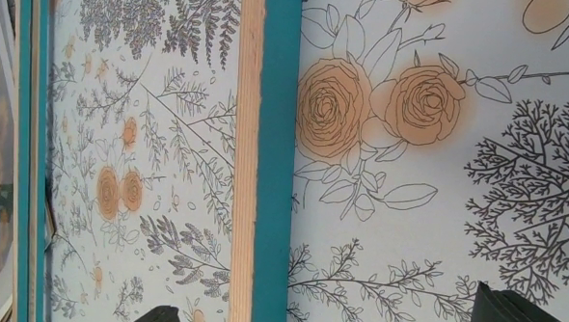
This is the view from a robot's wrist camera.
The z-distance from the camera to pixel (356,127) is 0.152 meters.
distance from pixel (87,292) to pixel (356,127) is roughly 0.289 meters
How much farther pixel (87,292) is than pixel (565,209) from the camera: 0.238 meters.
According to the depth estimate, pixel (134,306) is 0.281 meters from the camera.
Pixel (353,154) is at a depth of 0.153 meters.
